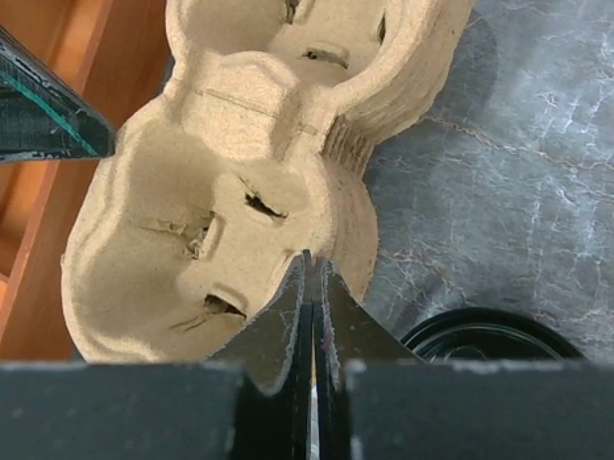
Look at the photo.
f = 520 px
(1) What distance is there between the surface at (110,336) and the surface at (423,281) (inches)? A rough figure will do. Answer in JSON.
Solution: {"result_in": 5}
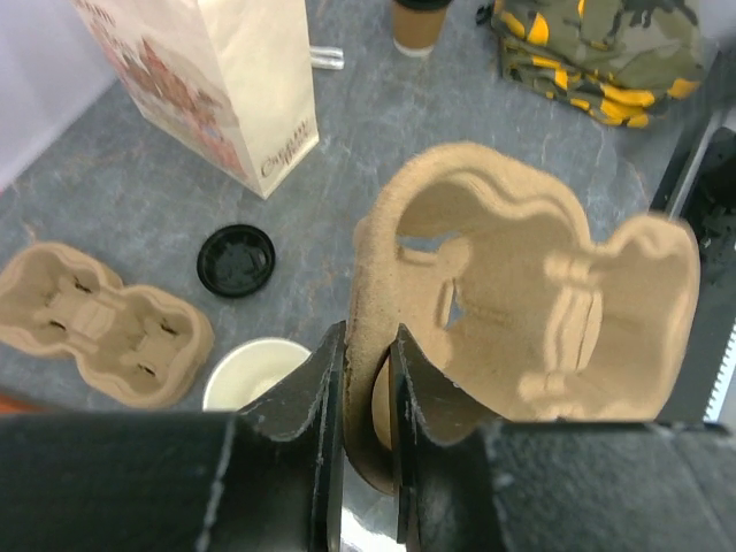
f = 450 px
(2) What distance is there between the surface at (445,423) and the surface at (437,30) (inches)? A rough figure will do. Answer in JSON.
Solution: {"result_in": 26}
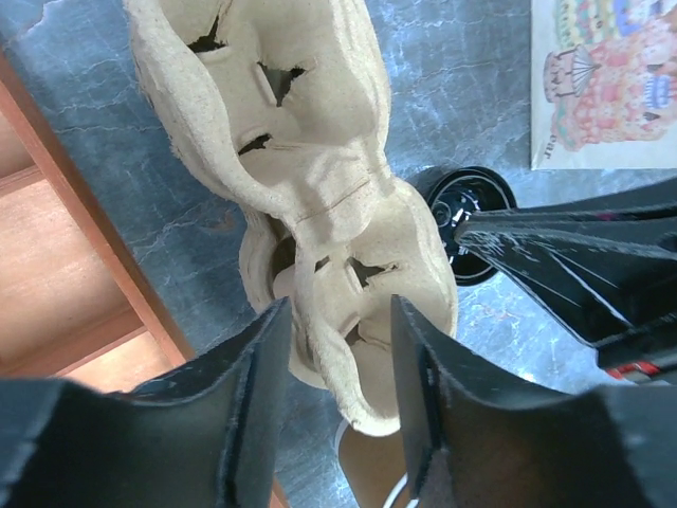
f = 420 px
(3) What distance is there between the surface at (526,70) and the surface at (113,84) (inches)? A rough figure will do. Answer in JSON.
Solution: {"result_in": 12}
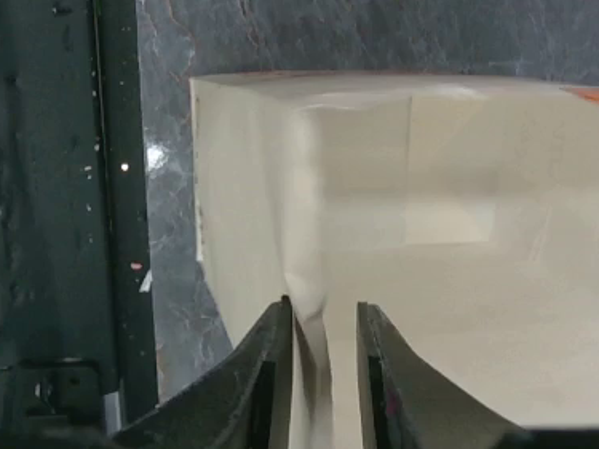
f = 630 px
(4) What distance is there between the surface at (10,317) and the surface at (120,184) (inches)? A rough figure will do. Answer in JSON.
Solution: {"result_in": 4}
